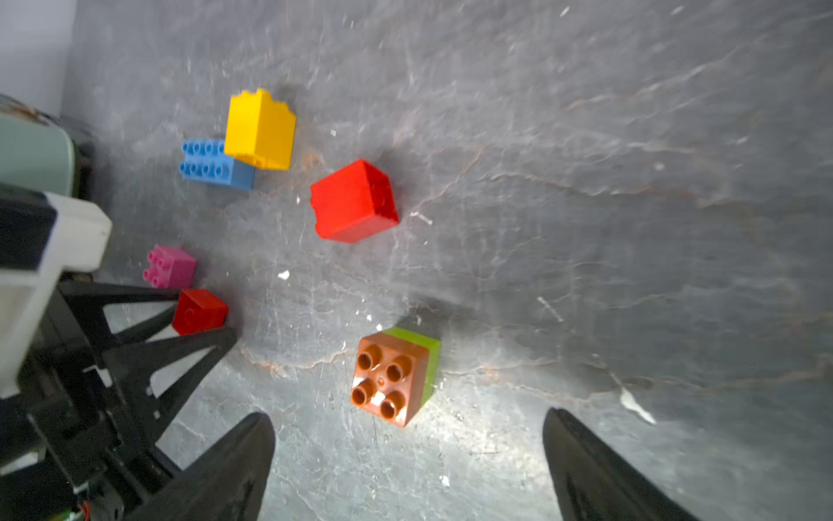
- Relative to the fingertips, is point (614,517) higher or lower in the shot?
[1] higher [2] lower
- 2
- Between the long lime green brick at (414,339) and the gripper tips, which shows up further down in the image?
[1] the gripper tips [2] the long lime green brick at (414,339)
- 1
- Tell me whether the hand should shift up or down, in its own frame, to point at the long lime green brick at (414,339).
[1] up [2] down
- 2
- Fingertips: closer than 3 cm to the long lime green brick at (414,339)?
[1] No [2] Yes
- 1
